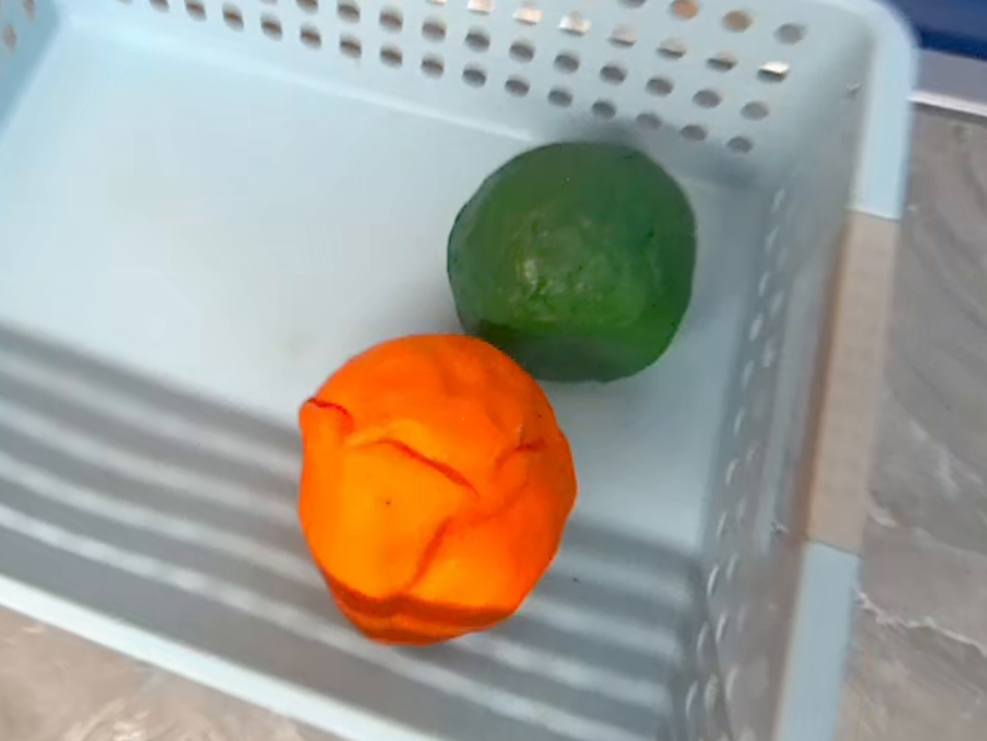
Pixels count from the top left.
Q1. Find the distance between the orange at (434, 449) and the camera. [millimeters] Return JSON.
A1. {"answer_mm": 235}

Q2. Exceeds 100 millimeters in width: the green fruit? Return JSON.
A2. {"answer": false}

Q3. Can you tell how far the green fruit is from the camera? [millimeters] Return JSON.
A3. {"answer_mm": 269}

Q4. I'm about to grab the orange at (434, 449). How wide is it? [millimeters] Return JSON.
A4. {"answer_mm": 67}

